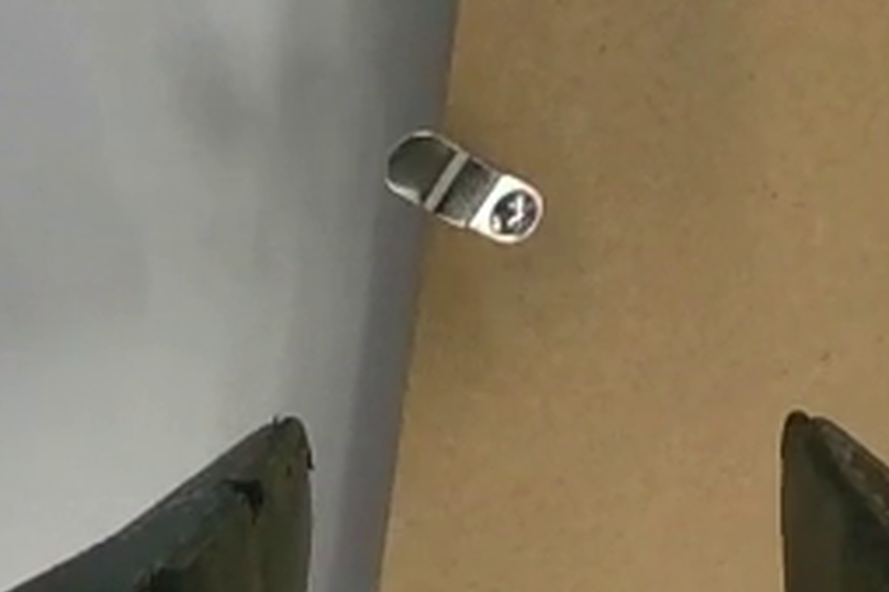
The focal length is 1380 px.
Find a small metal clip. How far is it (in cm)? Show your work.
Pixel: (442, 176)
Endpoints: (392, 150), (533, 228)
Apparent size = √((533 − 392)² + (228 − 150)²) = 161 px
True size ≈ 1.9 cm
Distance = focal length × true size / apparent size = 1380 × 1.9 / 161 = 16.3 cm
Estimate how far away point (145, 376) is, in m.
0.176
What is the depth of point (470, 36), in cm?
15.7
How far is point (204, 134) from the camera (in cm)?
16.5
